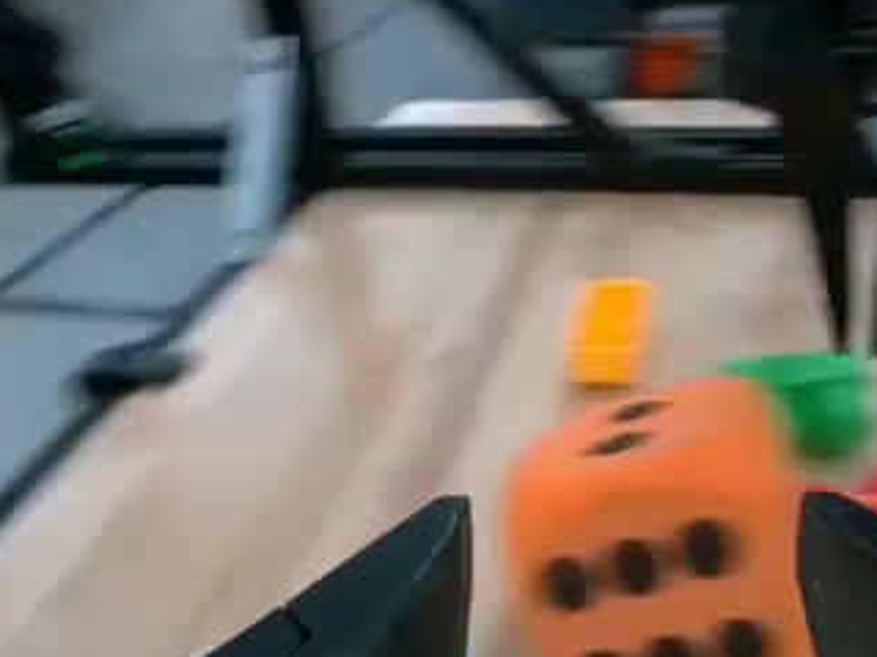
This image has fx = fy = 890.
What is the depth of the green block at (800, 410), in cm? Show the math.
Actual size ~ 4.1 cm
Endpoints: (796, 356), (805, 455)
Size in pixels = sqrt((805 - 796)**2 + (455 - 356)**2) = 99 px
Depth = focal length * actual size / size in pixels = 890 * 4.1 / 99 = 36.9 cm
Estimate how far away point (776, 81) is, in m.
0.208
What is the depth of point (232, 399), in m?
0.441
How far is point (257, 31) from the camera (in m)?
0.583
